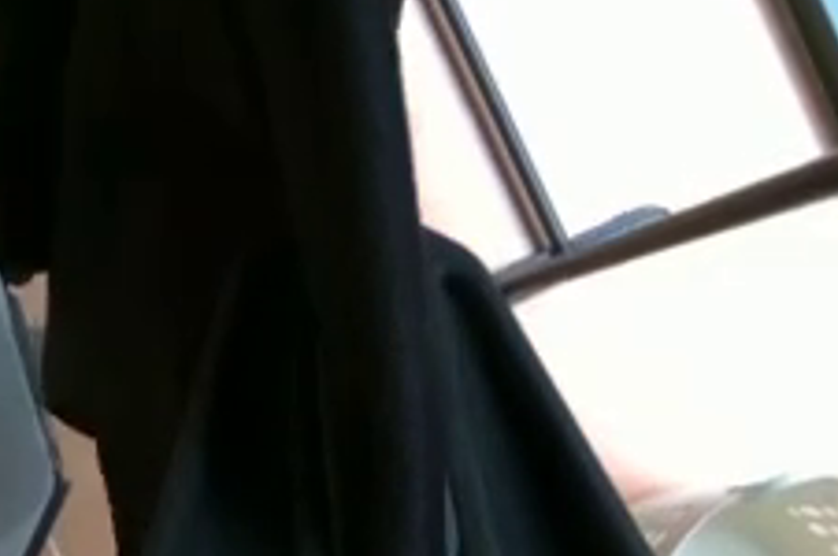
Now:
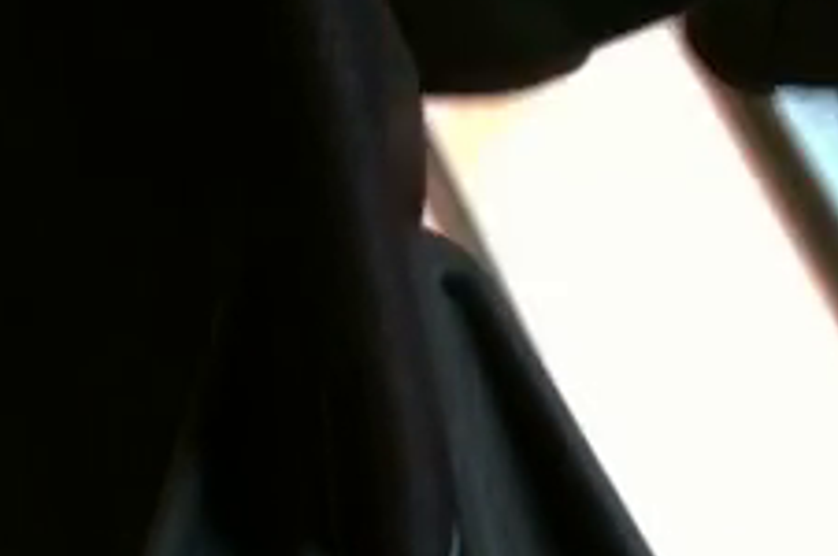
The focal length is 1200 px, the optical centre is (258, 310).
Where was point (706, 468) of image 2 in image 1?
[597, 75]
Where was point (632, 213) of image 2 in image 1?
out of view
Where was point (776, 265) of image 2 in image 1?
out of view
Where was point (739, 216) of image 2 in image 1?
out of view
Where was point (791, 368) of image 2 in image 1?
out of view
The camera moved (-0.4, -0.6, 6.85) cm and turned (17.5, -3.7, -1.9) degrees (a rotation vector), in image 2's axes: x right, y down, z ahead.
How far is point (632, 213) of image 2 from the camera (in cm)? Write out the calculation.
Same point in image 1: out of view, so can't triangulate
Estimated depth ~ 128.5 cm
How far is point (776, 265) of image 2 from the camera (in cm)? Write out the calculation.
Same point in image 1: out of view, so can't triangulate
Estimated depth ~ 126.5 cm
